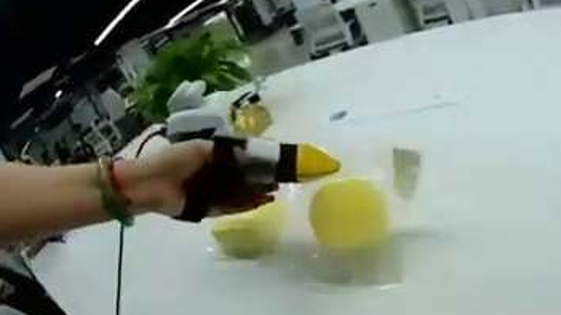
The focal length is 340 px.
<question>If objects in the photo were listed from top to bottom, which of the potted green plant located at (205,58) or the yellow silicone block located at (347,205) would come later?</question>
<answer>the yellow silicone block</answer>
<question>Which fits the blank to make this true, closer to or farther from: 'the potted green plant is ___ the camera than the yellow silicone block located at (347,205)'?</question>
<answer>farther from</answer>
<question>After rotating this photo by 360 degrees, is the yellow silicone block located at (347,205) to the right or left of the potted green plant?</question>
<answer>right</answer>
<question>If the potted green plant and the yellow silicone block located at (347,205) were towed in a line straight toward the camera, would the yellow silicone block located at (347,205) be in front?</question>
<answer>yes</answer>
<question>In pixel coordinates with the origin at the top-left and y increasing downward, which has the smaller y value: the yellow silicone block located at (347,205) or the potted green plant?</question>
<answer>the potted green plant</answer>
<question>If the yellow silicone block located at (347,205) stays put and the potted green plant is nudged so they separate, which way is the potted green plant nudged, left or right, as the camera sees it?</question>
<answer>left</answer>
